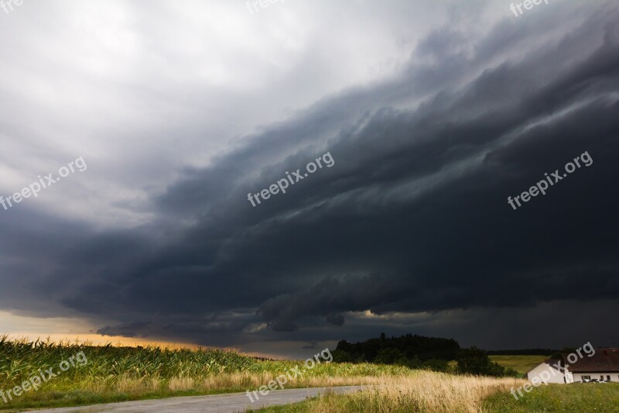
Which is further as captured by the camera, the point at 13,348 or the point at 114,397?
the point at 13,348

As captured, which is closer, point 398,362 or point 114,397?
point 114,397

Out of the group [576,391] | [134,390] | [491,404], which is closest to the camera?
[491,404]

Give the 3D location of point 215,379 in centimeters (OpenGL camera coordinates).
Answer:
(-640, -1175, -2925)

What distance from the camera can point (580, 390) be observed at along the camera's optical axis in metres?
30.6

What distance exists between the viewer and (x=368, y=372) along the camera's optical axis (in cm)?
4738

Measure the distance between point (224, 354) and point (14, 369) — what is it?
72.8ft

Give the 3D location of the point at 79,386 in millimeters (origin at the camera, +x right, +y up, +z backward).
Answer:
(-13185, -10282, -24594)

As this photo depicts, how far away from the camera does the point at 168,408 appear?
17.0 meters

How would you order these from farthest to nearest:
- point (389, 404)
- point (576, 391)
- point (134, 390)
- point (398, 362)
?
point (398, 362)
point (576, 391)
point (134, 390)
point (389, 404)

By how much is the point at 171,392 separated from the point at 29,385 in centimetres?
728

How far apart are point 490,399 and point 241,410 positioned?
43.6 feet

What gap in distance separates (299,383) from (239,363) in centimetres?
986

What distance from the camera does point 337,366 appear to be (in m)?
48.0

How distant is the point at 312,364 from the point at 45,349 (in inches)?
1109

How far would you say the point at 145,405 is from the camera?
1812 cm

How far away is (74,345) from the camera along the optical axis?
31828 millimetres

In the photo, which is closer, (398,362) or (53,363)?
(53,363)

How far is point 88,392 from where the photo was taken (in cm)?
2205

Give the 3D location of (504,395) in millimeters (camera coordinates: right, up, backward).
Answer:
(10708, -10347, -23531)

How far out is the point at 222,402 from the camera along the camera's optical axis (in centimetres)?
1931

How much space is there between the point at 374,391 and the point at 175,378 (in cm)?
1512

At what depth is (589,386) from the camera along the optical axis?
130 feet
